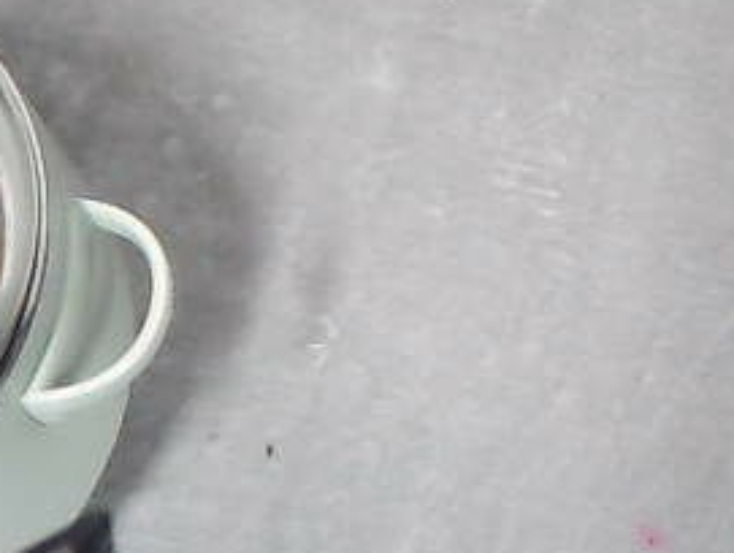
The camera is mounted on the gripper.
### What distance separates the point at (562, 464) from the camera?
48.8 centimetres

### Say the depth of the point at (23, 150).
40.4 centimetres

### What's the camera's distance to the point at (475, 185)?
53.9 centimetres

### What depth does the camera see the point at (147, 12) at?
57.9 centimetres

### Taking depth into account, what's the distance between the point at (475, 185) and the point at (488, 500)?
14.2 centimetres

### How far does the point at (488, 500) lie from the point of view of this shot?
48.3 centimetres

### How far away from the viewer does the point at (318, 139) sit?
55.1 centimetres

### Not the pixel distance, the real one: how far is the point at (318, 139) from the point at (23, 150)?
17.2 centimetres

